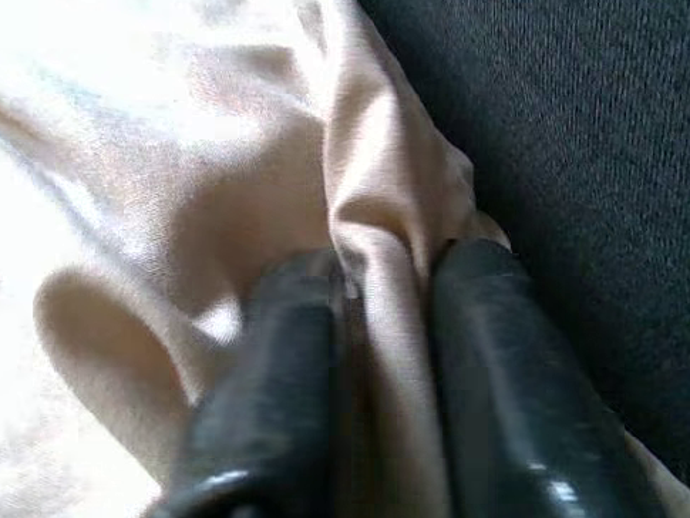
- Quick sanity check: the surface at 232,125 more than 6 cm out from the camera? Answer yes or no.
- Yes
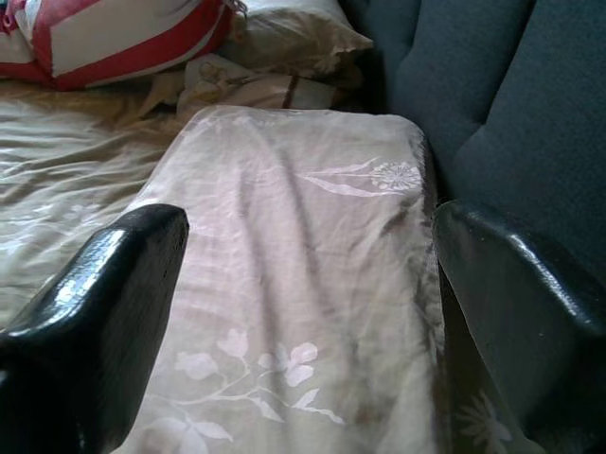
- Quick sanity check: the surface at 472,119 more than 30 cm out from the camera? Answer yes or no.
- Yes
